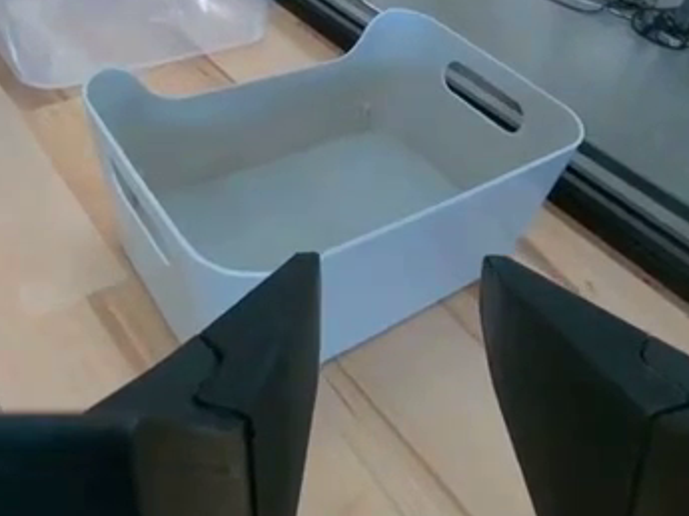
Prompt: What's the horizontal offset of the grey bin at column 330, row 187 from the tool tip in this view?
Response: Left 1.7 centimetres.

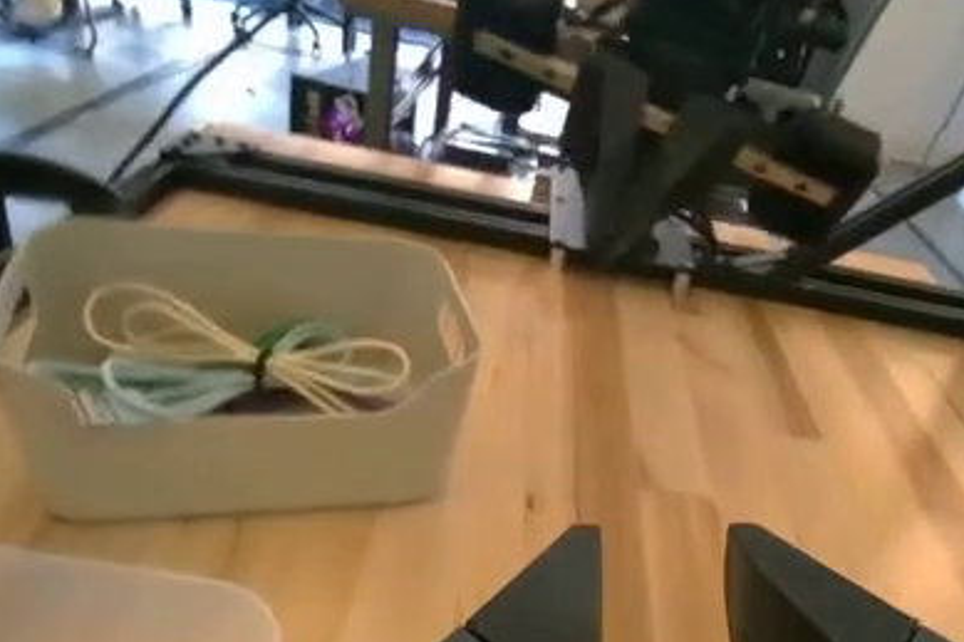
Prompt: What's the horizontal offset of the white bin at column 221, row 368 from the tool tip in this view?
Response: Left 19.0 centimetres.

